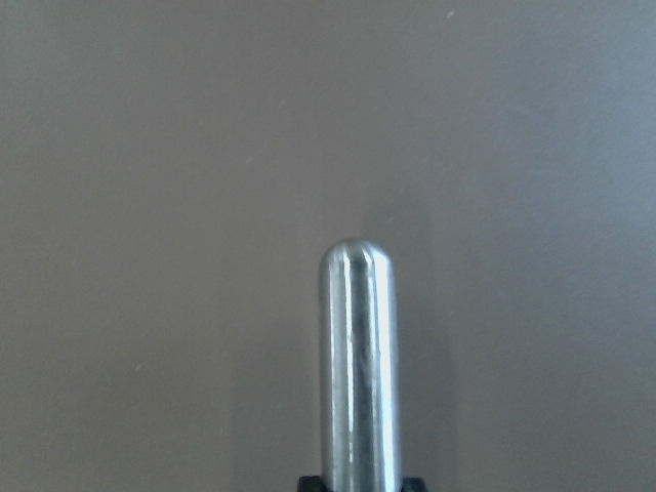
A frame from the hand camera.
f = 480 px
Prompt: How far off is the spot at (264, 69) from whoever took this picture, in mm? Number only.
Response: 204

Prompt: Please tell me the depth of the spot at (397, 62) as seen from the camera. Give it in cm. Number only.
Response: 21.1

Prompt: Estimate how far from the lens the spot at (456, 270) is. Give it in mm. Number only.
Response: 199

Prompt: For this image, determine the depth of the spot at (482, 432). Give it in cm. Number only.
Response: 19.0

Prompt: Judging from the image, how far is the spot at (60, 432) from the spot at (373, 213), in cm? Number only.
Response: 14.5

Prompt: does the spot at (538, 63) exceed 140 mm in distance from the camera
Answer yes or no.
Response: yes

